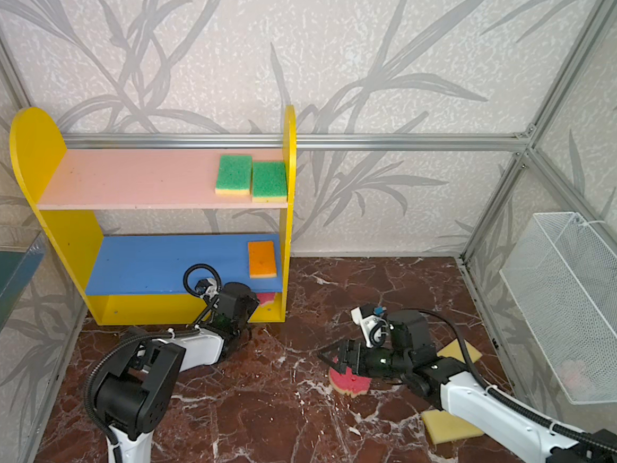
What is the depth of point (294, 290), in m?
1.158
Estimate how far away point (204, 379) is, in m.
0.968
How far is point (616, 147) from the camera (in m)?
0.763
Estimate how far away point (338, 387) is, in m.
0.935
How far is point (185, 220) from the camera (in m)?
1.185
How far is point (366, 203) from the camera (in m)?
1.143
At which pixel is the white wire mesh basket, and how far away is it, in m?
(611, 345), 0.624 m
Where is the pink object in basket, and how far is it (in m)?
(575, 378), 0.744 m
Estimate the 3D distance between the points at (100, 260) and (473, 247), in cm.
111.6
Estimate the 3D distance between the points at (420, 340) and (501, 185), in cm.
66.7
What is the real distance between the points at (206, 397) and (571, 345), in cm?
80.4
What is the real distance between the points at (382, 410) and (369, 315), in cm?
27.9
